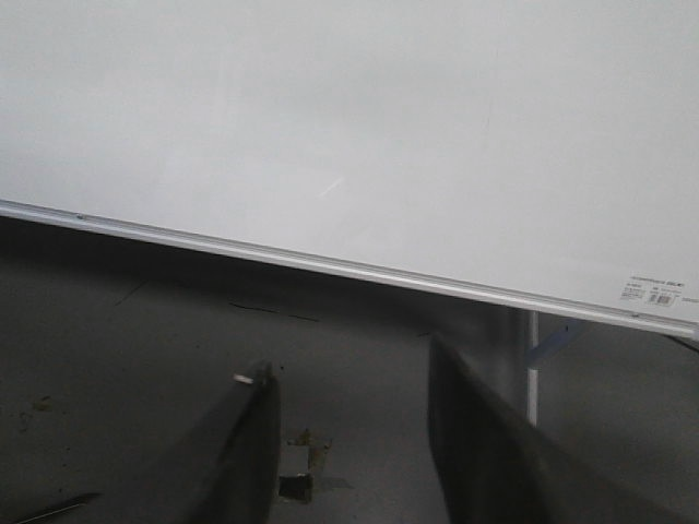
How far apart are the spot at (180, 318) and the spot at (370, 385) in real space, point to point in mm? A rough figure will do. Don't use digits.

four hundred thirty-three millimetres

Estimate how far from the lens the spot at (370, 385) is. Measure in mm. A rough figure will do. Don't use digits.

one thousand one hundred ten millimetres

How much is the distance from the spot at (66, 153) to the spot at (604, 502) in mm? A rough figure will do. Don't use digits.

five hundred nine millimetres

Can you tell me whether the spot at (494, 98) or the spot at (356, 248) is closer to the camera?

the spot at (494, 98)

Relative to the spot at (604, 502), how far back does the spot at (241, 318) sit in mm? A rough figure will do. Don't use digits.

one thousand one hundred seven millimetres

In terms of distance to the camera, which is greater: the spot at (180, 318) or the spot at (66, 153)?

the spot at (180, 318)

